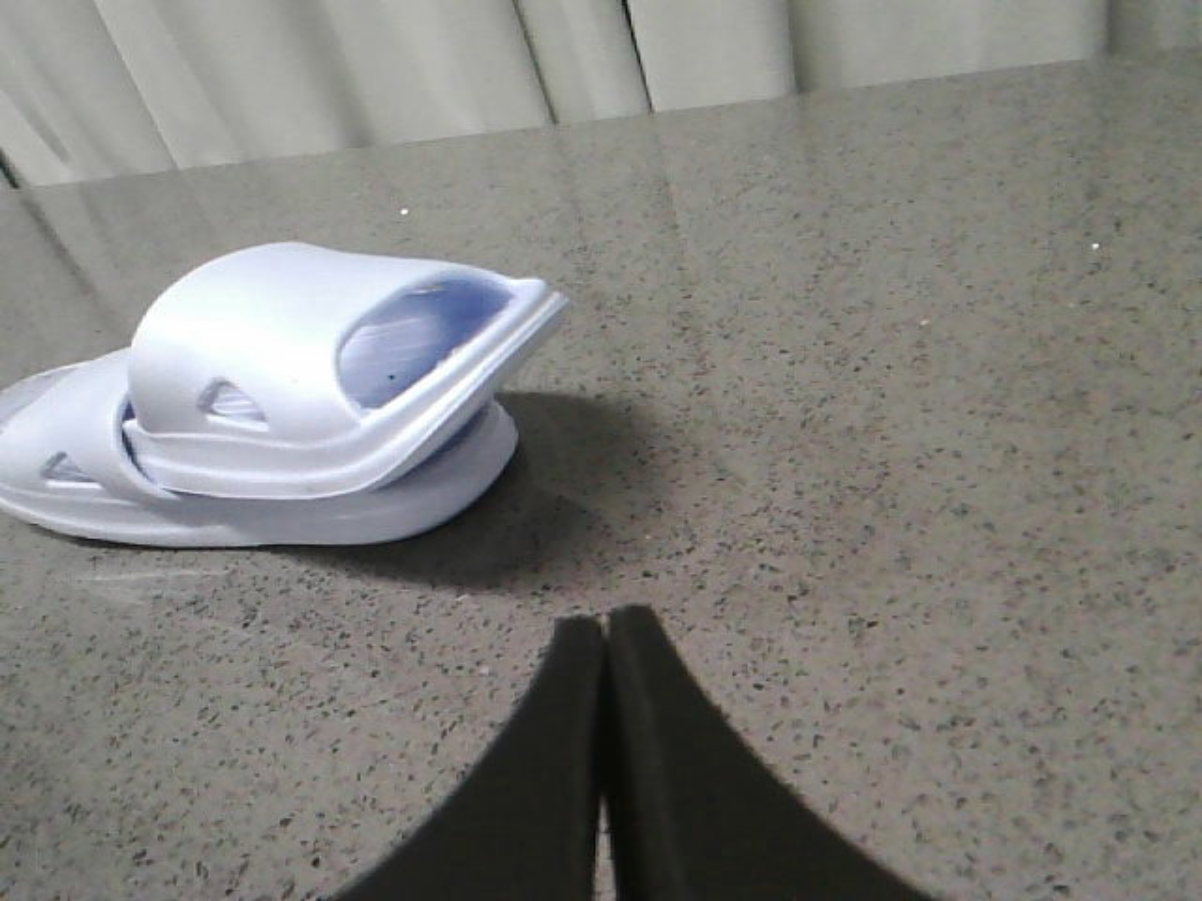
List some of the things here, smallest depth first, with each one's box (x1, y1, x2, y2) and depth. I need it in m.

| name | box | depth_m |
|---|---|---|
| white slipper | [124, 244, 565, 499] | 0.262 |
| white slipper | [0, 351, 516, 546] | 0.347 |

